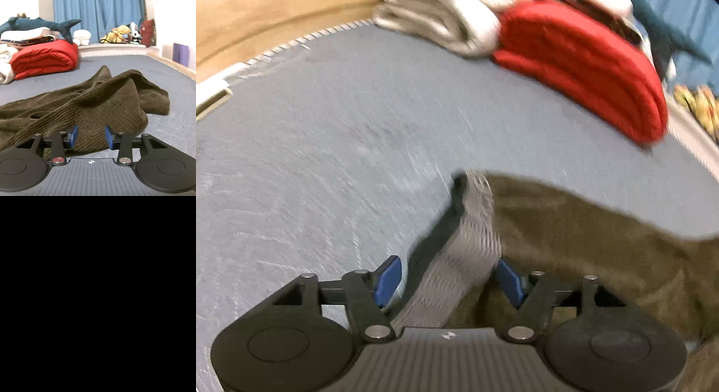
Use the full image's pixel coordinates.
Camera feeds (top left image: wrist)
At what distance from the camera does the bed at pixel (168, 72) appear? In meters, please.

0.701 meters.

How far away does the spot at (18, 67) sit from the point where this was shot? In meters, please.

0.796 meters.

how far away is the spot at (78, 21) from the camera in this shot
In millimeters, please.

801 millimeters.

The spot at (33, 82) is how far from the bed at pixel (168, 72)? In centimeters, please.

97.4 centimeters.

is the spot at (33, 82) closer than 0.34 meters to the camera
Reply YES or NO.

NO.

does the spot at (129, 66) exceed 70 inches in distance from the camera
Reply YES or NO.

NO.

